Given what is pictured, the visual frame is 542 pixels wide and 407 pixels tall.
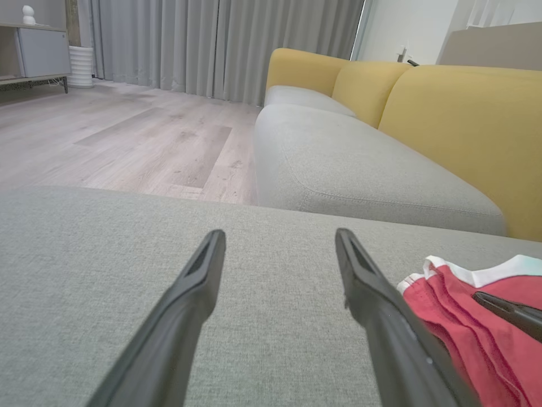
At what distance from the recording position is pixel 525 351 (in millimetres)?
165

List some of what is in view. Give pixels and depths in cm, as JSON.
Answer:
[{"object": "garment", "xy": [459, 322], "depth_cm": 19.3}, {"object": "sofa seat", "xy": [357, 170], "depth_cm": 63.6}]

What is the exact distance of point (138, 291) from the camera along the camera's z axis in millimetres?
206

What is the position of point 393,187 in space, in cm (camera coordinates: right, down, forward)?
(27.1, -3.6, 60.5)

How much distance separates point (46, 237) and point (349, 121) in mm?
1228

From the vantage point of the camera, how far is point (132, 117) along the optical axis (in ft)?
6.76

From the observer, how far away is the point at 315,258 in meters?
0.27

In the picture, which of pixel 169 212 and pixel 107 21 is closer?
pixel 169 212

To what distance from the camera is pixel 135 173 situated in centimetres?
124.4

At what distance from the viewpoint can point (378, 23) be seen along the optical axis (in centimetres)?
258.3

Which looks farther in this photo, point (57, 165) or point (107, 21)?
point (107, 21)

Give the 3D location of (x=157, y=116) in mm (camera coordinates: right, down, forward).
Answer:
(-881, -672, 2186)

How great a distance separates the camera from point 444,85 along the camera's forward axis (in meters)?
1.05

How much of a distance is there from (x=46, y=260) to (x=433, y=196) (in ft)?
2.22

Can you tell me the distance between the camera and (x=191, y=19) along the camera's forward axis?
3071mm

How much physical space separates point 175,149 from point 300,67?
62.79 inches

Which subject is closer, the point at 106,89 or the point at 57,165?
the point at 57,165

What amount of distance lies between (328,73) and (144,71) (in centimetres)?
213.6
